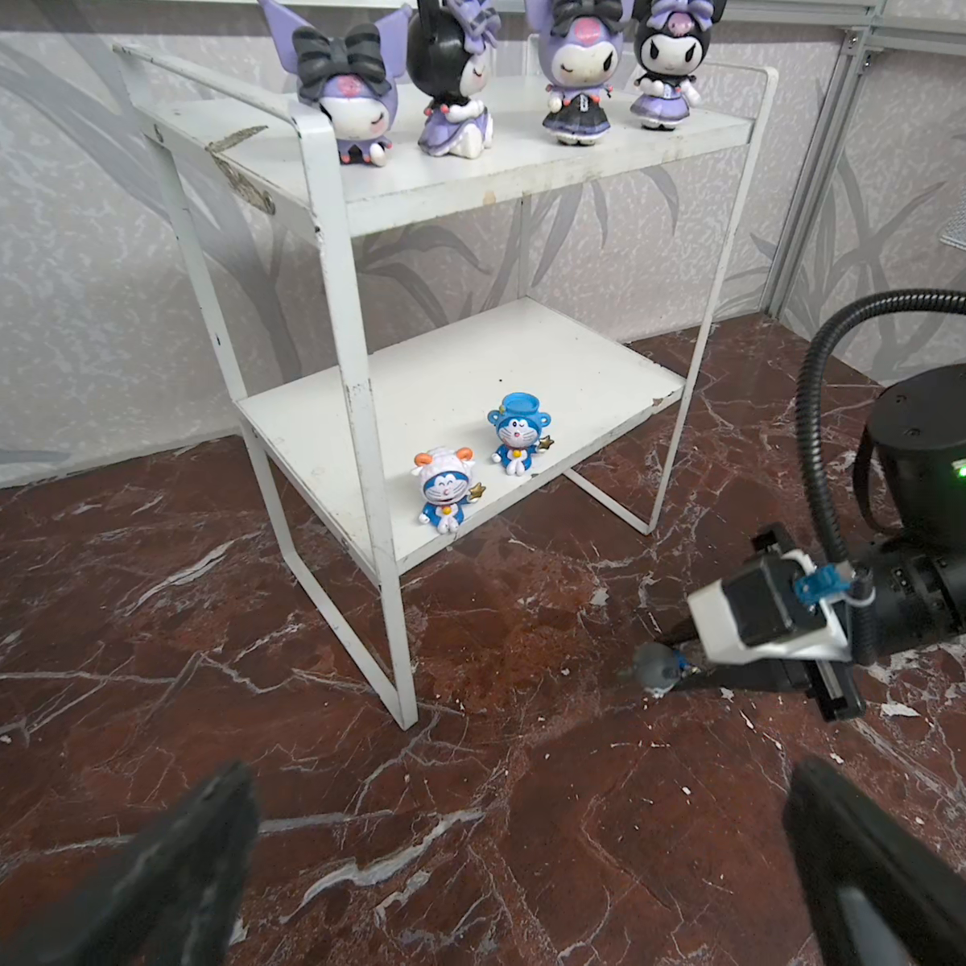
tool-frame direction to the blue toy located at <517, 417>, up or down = down
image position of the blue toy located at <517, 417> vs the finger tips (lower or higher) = higher
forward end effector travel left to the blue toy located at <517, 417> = 24.9 cm
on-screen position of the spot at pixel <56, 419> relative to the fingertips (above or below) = above
